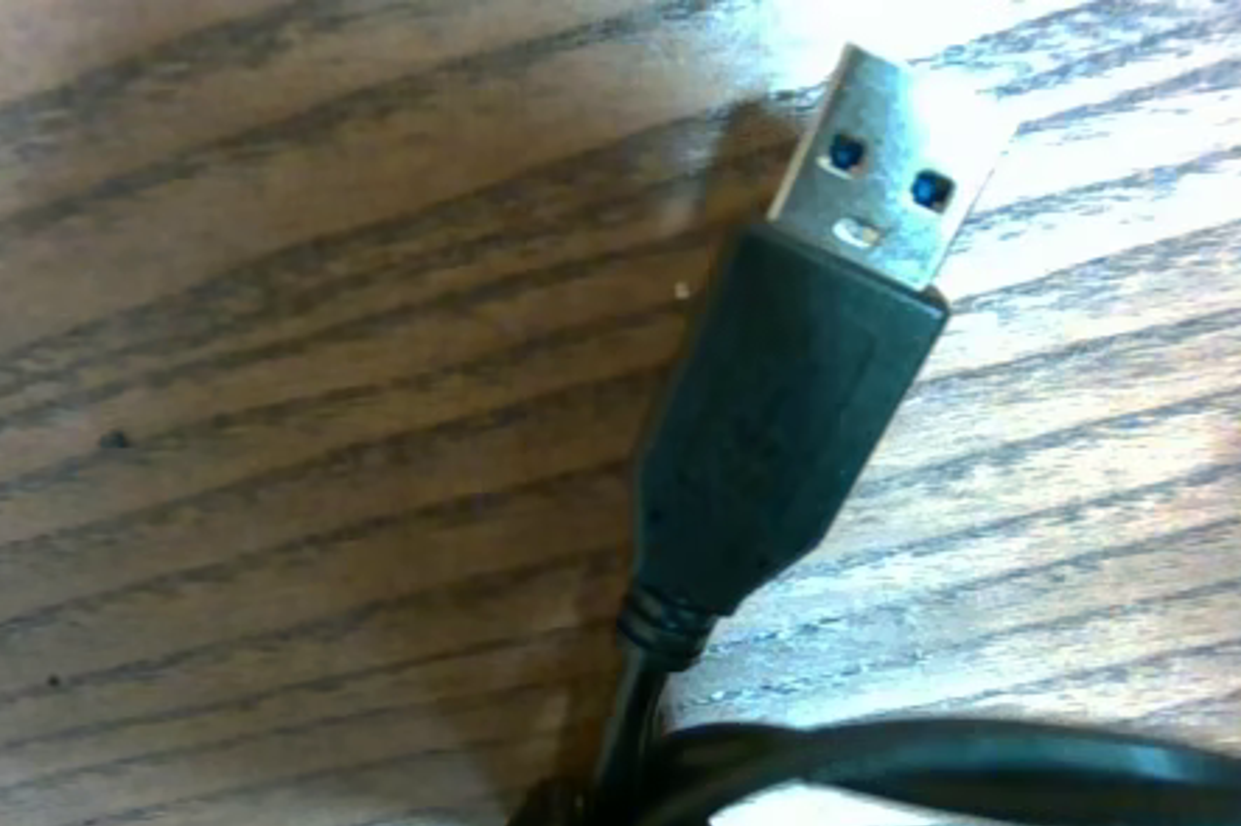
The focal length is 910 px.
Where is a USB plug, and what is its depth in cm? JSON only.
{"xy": [819, 323], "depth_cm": 6.8}
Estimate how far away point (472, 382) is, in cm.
8.0
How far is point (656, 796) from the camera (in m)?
0.09
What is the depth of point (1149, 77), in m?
0.07
